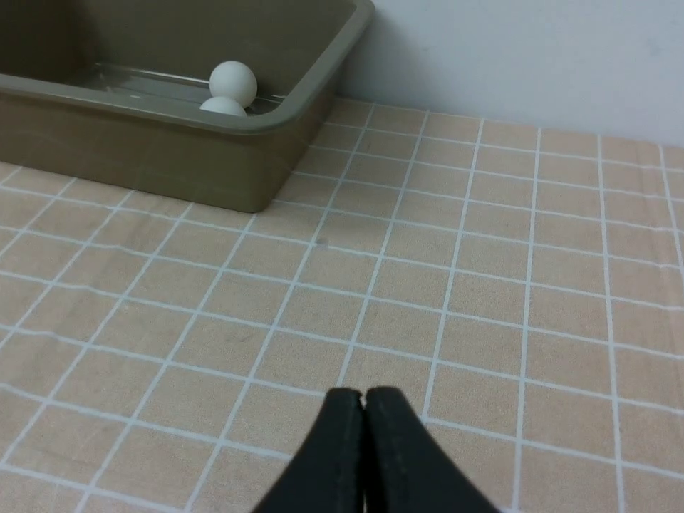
(1) What depth does the camera see the surface at (454, 40) at (inches)? A rough figure will do.
Solution: 21 inches
(2) What depth does the camera see the surface at (184, 335) at (inches)? A rough figure will do.
Solution: 15 inches
(3) What depth does the camera see the surface at (167, 278) at (inches)? A rough figure will do.
Solution: 16 inches
(4) What depth does the camera see the surface at (271, 202) at (inches)? A rough figure will do.
Solution: 19 inches
(5) What depth does the camera see the surface at (42, 140) at (inches)? A rough figure will do.
Solution: 18 inches
(6) What depth does the camera see the surface at (47, 314) at (inches)? A rough figure will do.
Solution: 15 inches
